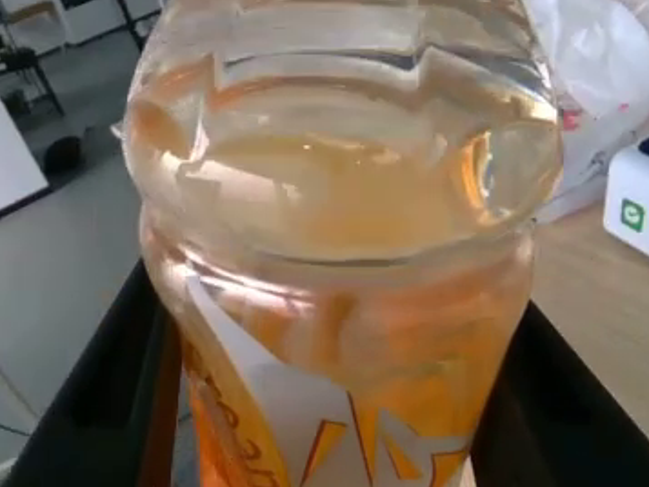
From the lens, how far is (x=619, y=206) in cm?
38.0

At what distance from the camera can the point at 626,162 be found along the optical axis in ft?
1.203

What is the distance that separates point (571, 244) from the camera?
0.407 meters

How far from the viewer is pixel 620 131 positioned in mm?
450

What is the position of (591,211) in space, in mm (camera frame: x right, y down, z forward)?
(180, -21, 426)

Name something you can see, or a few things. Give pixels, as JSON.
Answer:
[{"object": "bottle", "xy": [348, 288]}]

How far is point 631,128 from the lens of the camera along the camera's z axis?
0.451 metres

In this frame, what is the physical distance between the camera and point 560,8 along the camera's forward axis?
0.559 metres

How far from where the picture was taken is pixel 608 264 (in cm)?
38.3

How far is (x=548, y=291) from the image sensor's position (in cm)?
37.8
